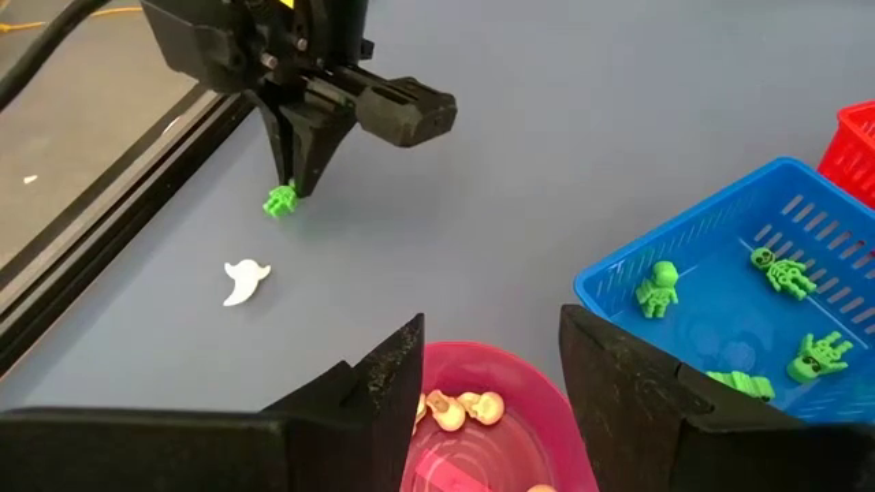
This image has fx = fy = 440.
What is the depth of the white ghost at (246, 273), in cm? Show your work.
True size ≈ 2.6 cm
Opposite edges: (246, 299), (247, 259)
Size in the image = √((247 − 246)² + (299 − 259)²) = 40 px
Distance = focal length × true size ÷ size in the image = 440 × 2.6 ÷ 40 = 28.6 cm
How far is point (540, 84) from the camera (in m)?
0.372
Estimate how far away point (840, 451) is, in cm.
3.7
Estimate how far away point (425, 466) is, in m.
0.219
